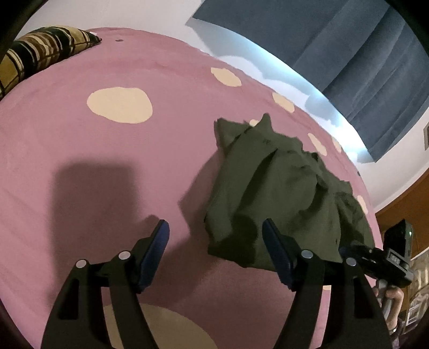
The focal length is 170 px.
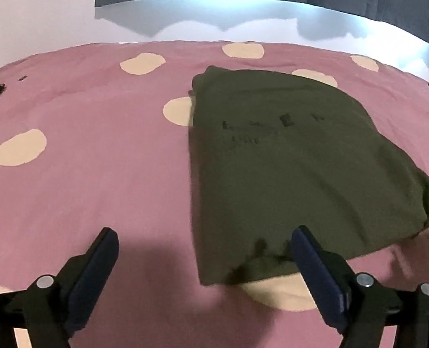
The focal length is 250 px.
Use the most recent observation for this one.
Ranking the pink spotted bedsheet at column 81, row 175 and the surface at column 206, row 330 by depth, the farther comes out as the pink spotted bedsheet at column 81, row 175.
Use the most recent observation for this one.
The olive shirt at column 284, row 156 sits 23.7 cm from the camera.
